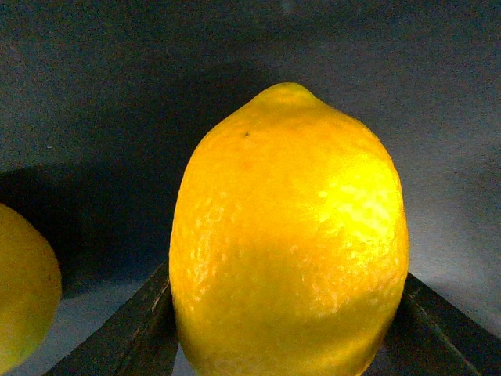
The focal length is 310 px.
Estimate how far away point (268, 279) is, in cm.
6.1
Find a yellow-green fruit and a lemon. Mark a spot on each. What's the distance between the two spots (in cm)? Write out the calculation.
Yellow-green fruit: at (24, 289), depth ~ 9.5 cm
Lemon: at (289, 235), depth ~ 6.1 cm
Gap across the image ~ 8.0 cm
Depth gap = 9.5 - 6.1 = 3.4 cm
Distance = sqrt(gap across the image**2 + depth gap**2) = sqrt(8.0**2 + 3.4**2) = 8.7 cm
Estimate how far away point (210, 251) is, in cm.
6.4
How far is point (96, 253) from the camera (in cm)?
13.1
